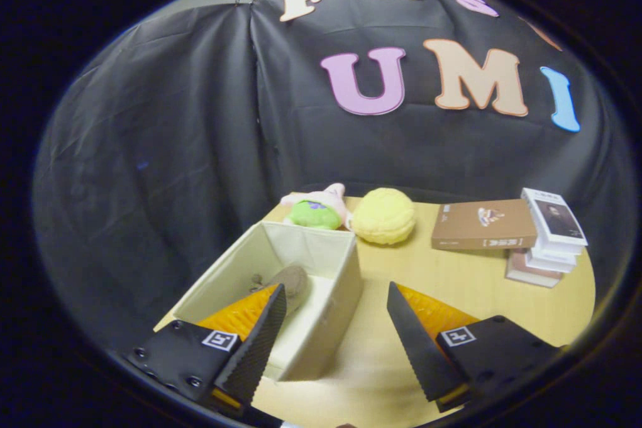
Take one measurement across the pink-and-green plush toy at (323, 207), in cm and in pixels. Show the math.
Real span ≈ 15.6 cm
Edges: (289, 214), (344, 204)
Span in pixels = √((344 - 289)² + (214 - 204)²) = 56 px
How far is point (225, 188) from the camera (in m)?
0.786
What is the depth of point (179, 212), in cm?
61.9
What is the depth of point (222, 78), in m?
0.579
